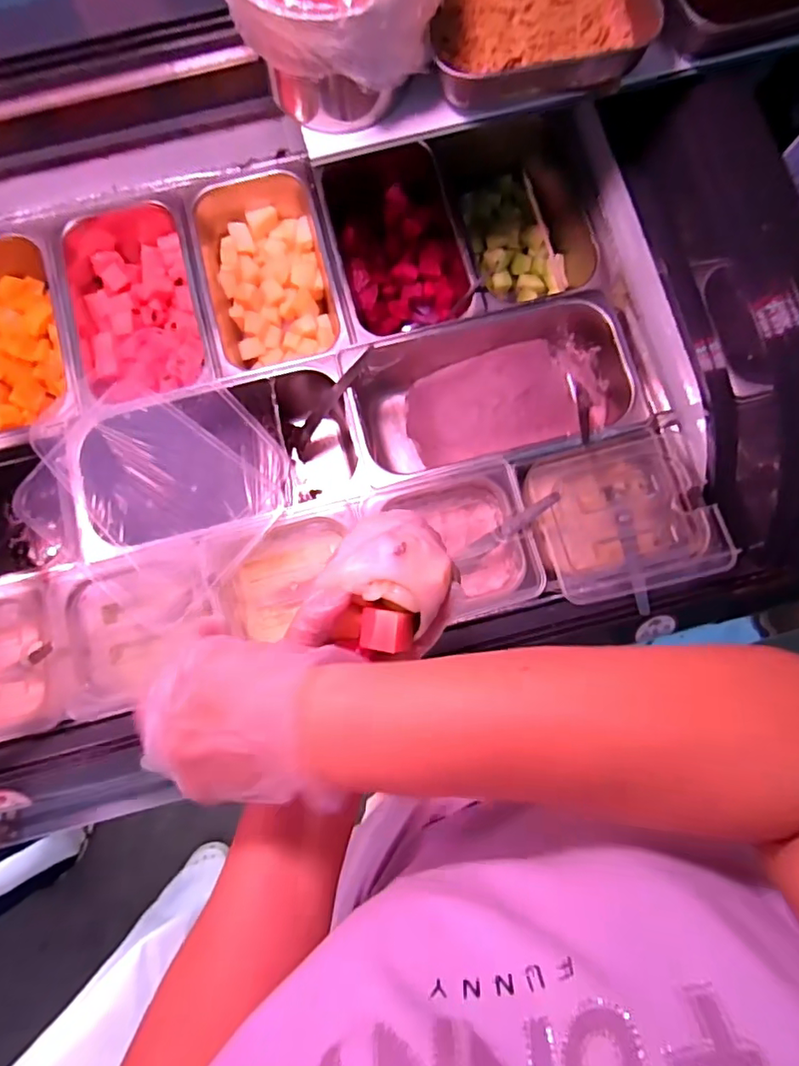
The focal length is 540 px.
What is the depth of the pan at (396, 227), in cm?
68.6
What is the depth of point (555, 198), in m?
0.643
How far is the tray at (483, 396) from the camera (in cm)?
66.8
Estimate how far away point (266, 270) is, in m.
0.632
